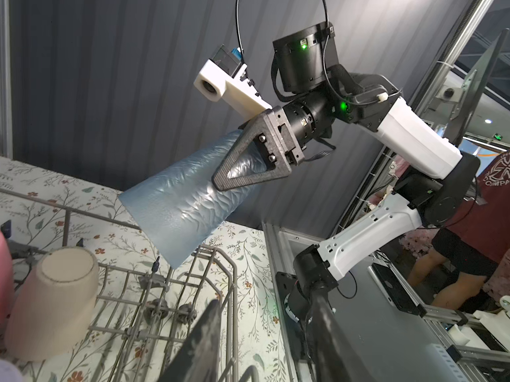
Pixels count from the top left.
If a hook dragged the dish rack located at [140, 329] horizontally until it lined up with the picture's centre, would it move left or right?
right

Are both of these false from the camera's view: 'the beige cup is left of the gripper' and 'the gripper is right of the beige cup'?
no

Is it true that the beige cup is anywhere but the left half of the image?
no

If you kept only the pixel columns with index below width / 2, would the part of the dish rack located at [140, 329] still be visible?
yes

